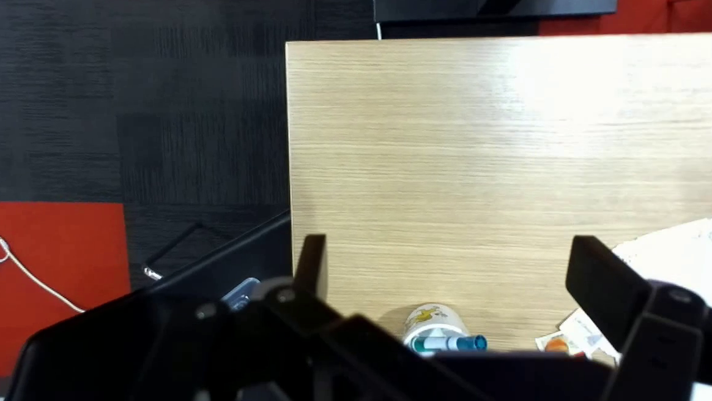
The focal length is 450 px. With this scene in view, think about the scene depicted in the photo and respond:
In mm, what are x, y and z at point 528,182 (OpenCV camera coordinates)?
(215, -23, 556)

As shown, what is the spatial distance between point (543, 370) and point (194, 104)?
1.367 m

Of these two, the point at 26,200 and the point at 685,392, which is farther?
the point at 26,200

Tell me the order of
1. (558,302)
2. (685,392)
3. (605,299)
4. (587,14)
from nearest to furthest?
(685,392) → (605,299) → (558,302) → (587,14)

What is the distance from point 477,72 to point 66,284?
4.785 feet

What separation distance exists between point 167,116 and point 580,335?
3.969 feet

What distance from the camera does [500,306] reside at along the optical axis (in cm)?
58.5

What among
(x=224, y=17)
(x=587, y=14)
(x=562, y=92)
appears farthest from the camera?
(x=224, y=17)

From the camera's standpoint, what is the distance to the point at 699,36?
0.502m

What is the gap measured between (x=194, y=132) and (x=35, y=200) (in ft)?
1.830

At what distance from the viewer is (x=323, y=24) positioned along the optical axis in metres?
1.237

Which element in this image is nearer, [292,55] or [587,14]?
[292,55]

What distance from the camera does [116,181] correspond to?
4.510ft

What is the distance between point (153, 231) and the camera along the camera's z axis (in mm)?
1390

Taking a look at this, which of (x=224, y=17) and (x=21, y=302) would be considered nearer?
(x=224, y=17)

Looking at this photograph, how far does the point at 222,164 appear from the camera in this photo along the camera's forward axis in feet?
4.391

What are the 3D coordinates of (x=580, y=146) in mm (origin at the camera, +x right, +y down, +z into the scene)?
(273, -66, 542)

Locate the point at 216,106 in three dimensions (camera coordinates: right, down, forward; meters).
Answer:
(-0.405, -0.274, 1.313)

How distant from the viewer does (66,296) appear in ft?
4.750

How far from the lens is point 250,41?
1.272 metres

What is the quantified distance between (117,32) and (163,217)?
55.1 cm

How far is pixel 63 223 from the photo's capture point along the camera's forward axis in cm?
140.7

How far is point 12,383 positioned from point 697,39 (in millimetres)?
942
